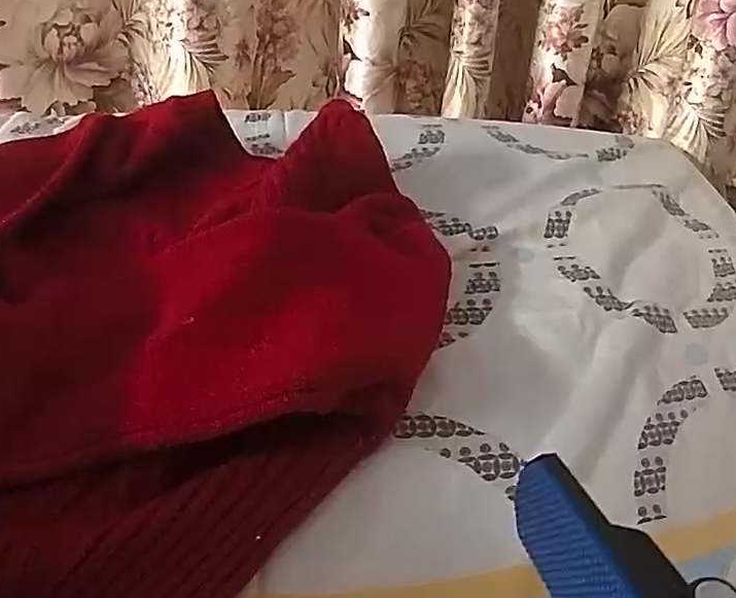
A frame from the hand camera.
Point (174,282) or point (584,593): which one is nearer the camera? Format: JSON
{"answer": "point (584,593)"}
What is the distance between the camera and point (285,393) in m? Format: JSON
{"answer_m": 0.233}
what is distance of point (612,376) to the camera
Report lengths in m. Format: JSON
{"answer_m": 0.326}
